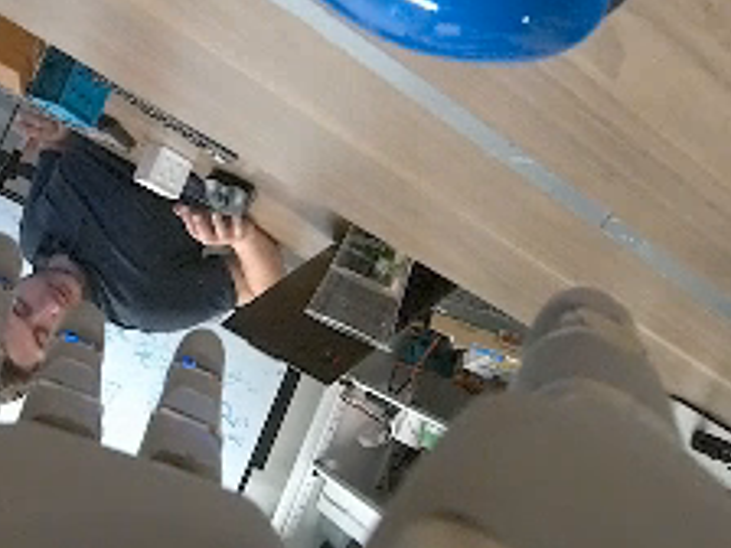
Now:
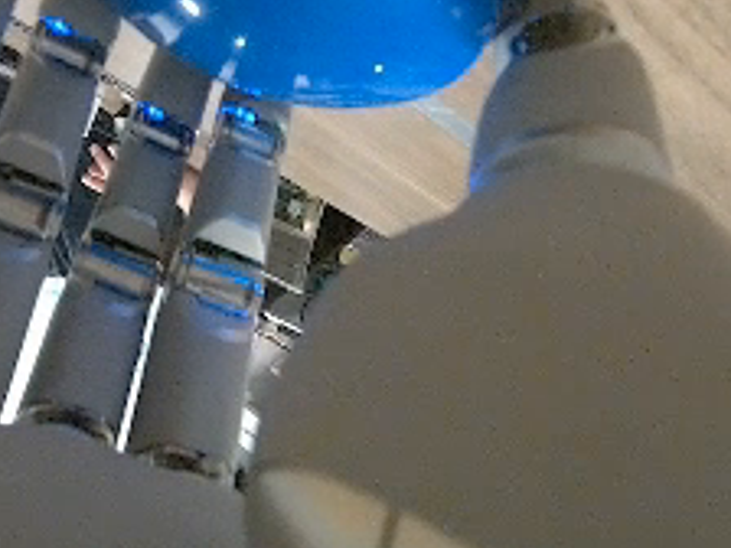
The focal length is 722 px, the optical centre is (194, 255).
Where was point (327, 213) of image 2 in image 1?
[416, 271]
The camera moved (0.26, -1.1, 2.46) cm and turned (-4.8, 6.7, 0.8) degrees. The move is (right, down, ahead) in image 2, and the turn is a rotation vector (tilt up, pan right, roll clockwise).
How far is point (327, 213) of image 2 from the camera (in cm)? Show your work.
In image 1: (416, 271)
Lens distortion: small
With the camera's turn undone = (416, 271) rotated by (4.8, -6.7, -0.8) degrees = (326, 208)
Shift in y = 208 - 213 = -5 px, too small to triangulate
Depth by eye ≈ 77.1 cm
